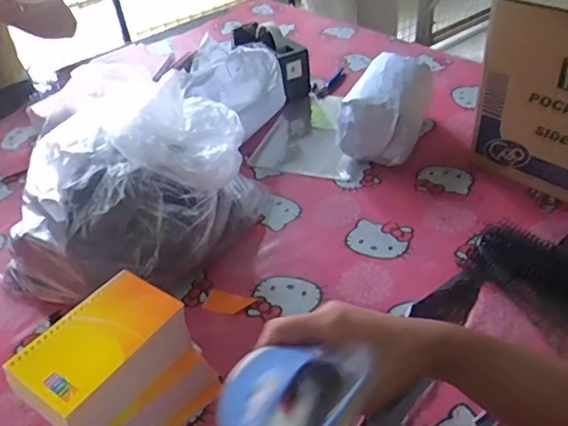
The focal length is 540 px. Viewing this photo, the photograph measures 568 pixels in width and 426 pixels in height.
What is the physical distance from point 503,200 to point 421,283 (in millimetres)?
190

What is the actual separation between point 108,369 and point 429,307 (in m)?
0.350

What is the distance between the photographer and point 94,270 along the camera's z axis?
57.5 centimetres

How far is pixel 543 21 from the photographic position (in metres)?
0.573

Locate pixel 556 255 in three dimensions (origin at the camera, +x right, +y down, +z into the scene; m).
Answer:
(0.318, 0.050, 0.618)

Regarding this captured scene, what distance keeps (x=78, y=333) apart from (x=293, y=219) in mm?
354

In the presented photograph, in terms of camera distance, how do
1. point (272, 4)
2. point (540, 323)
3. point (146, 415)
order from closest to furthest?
point (146, 415), point (540, 323), point (272, 4)

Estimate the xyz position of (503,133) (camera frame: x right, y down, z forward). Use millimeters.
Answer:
(303, -110, 734)

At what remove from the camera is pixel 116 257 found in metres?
0.573

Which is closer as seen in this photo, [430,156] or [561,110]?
[561,110]

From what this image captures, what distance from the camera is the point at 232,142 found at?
0.641 m

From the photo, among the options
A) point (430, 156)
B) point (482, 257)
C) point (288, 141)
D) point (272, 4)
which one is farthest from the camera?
point (272, 4)

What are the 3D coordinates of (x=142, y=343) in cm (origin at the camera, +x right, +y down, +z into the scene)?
(-12.1, 11.1, 45.9)

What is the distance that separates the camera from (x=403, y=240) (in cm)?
69.6

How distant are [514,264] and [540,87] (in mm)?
227

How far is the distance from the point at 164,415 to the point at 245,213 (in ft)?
0.942

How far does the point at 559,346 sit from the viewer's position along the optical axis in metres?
0.559

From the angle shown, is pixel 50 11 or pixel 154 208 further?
pixel 50 11

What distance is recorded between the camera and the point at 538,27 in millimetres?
589

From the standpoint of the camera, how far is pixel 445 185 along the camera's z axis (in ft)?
2.539

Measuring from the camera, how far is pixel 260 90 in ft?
2.933

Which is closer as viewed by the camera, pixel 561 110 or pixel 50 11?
pixel 561 110

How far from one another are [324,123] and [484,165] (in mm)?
360
